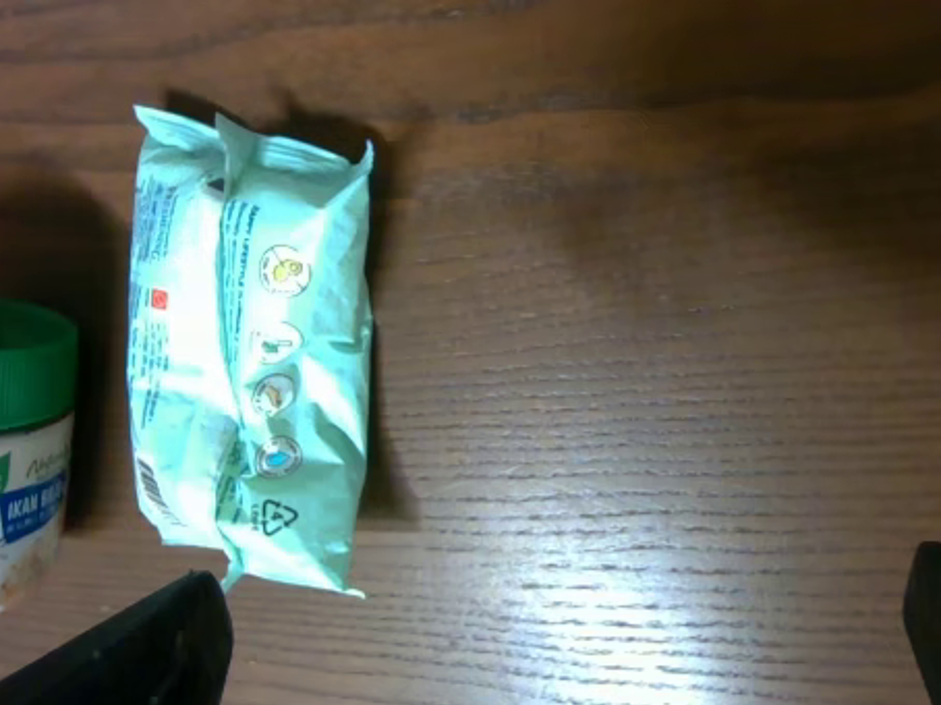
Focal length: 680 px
* **the mint wipes pack seen at (x=249, y=307) longest visible dimension:** 120 millimeters.
* **the mint wipes pack seen at (x=249, y=307) width, estimated:** 65 millimeters.
* **the mint wipes pack seen at (x=249, y=307) depth value:** 167 millimeters.
